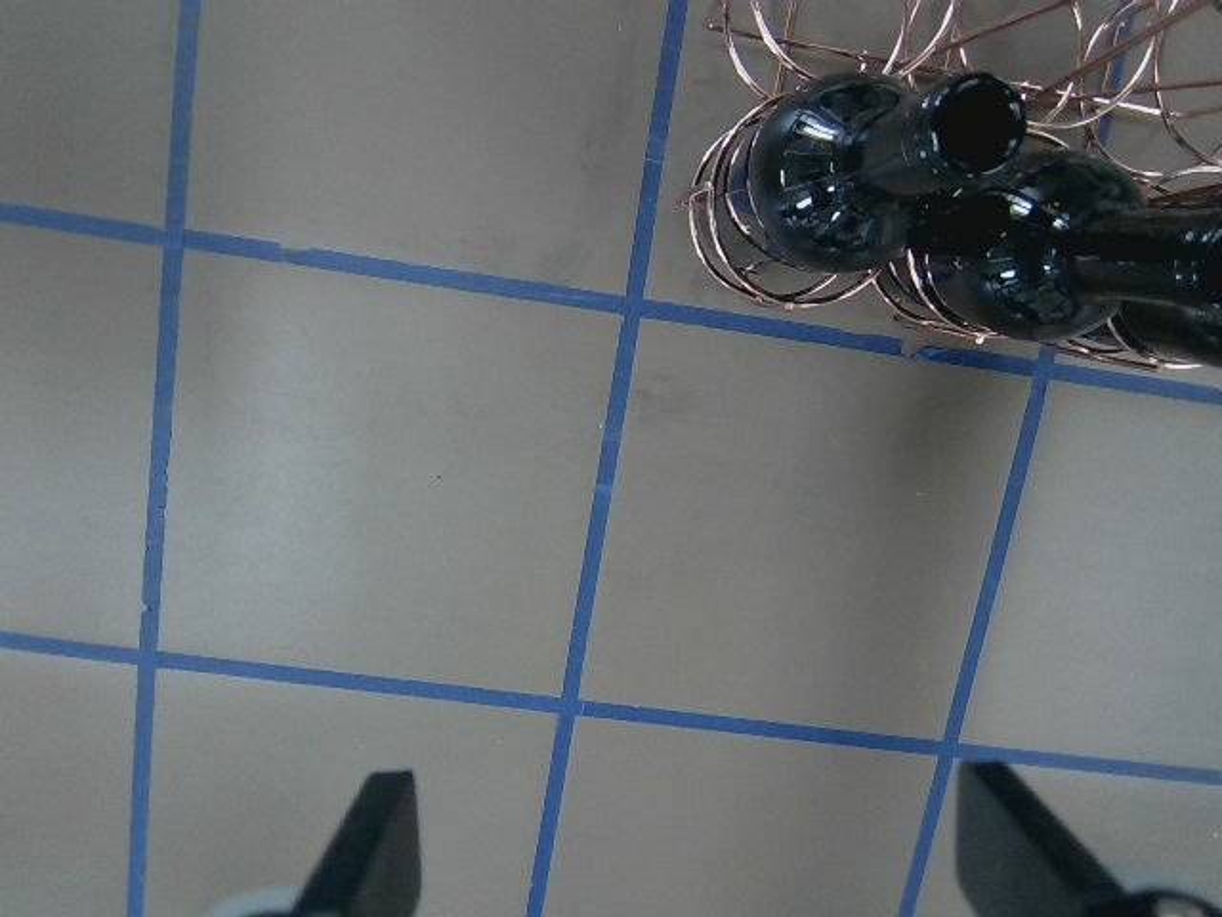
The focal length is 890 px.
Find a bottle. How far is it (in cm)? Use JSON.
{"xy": [846, 157], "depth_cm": 29.7}
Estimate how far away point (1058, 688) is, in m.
0.54
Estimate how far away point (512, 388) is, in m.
0.49
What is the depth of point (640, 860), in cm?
55.1
